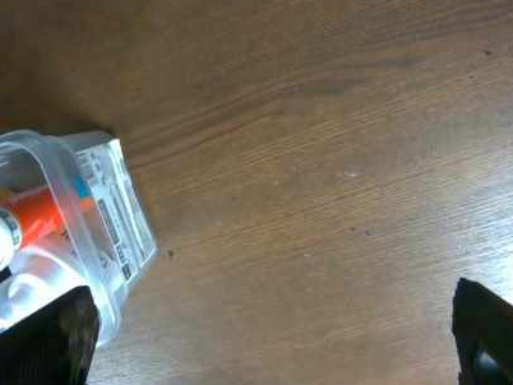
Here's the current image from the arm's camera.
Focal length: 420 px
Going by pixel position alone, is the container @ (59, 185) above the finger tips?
yep
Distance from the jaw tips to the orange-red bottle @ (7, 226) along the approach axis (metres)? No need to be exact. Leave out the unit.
0.09
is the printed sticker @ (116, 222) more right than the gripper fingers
nope
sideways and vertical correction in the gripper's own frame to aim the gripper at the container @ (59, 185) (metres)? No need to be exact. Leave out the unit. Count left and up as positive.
0.11, -0.04
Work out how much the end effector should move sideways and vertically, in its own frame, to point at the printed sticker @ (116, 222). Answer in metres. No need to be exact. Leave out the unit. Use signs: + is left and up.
0.09, -0.08
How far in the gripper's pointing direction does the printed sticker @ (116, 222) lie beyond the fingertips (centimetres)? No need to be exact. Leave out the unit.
16
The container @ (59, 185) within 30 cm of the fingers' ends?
yep
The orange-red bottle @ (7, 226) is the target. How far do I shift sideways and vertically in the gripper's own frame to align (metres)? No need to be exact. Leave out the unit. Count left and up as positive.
0.12, -0.04
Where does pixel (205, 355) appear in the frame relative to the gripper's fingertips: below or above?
below
